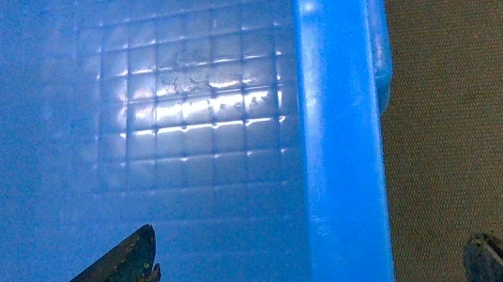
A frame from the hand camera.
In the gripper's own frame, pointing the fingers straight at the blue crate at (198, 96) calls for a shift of 6.5 cm left and 2.6 cm down.
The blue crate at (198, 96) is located 17.7 cm from the end effector's fingertips.
